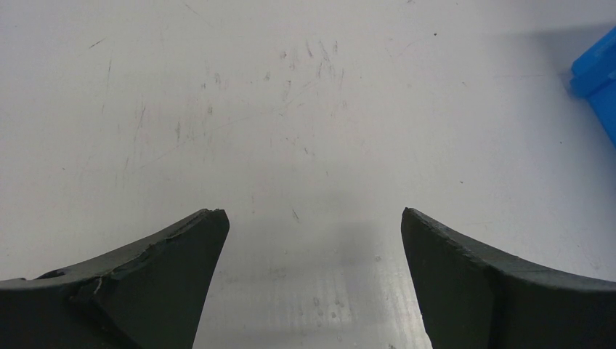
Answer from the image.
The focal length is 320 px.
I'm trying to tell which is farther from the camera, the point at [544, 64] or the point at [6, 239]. The point at [544, 64].
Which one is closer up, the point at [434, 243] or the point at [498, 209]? The point at [434, 243].
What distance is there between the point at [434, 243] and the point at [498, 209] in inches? ~4.7 inches.
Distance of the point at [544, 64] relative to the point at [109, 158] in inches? ~12.8 inches.
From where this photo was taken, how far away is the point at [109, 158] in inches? ~8.3 inches.
